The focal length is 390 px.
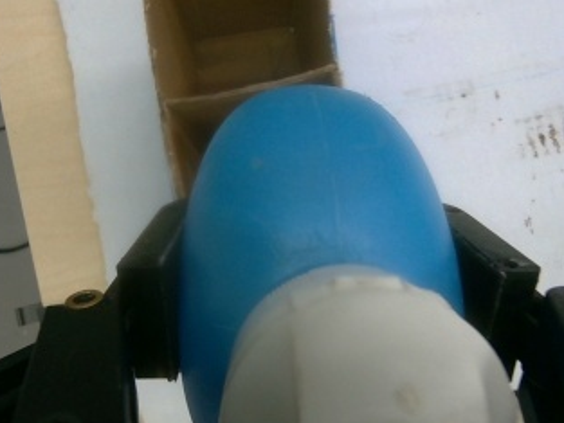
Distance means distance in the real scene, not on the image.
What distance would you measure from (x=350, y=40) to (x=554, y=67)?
0.195 metres

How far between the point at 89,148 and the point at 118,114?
0.045 m

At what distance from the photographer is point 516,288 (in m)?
0.076

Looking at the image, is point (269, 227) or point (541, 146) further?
point (541, 146)

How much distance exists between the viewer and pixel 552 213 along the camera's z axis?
0.382 m

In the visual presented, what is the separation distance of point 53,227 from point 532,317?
42.9 centimetres

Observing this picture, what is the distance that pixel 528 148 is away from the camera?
1.244 feet

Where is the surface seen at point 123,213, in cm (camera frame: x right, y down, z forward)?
(-15.8, 0.2, 38.5)

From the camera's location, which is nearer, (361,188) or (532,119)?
(361,188)

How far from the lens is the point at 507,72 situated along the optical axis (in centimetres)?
37.6

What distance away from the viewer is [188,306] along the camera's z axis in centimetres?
7.8

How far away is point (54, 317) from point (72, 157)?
0.377m

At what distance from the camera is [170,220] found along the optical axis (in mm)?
92

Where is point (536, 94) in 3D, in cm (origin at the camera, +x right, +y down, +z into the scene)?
(24.2, -11.2, 37.7)

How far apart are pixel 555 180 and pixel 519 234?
0.062 meters

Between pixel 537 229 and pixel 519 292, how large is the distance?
366mm

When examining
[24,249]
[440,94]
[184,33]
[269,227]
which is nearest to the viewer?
[269,227]

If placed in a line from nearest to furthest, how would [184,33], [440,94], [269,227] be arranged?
[269,227] < [184,33] < [440,94]

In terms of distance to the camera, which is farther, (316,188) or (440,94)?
(440,94)

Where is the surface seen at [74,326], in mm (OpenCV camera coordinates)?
(-35, 19, 64)

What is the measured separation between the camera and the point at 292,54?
370 mm

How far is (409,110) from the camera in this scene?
1.234 ft

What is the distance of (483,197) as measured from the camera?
0.380 meters
